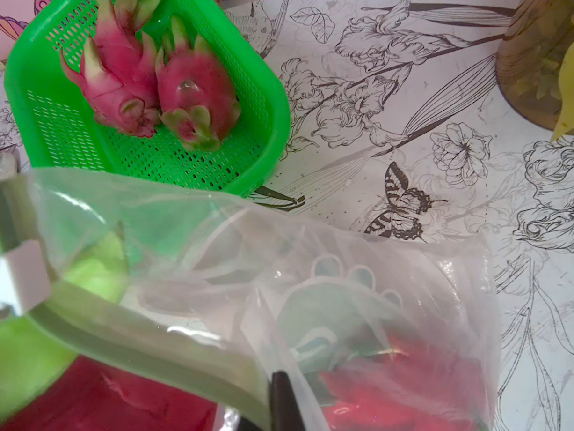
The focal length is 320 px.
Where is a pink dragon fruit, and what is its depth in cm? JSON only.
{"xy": [197, 93], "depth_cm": 31.9}
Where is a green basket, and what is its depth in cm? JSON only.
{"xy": [66, 140], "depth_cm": 42.0}
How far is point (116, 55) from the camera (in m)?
0.360
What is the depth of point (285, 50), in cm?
41.0
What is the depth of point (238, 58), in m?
0.316
